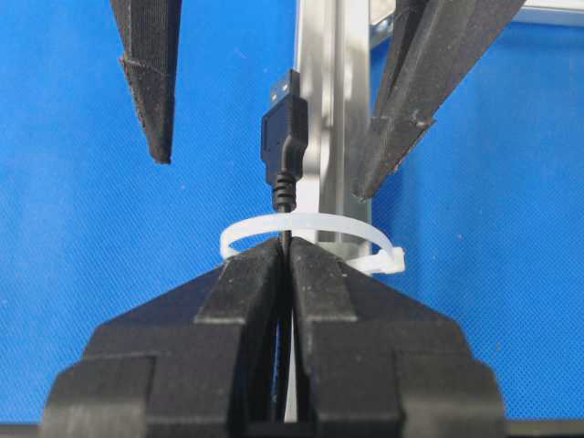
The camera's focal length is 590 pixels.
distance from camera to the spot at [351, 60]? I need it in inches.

9.5 inches

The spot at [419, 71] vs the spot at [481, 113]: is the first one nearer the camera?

yes

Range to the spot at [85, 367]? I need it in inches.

2.8 inches

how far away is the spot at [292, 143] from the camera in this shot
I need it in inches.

6.6 inches

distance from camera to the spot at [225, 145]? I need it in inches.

9.9 inches

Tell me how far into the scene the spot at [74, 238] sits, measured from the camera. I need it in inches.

9.1 inches

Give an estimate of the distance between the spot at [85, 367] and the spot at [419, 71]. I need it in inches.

3.1 inches

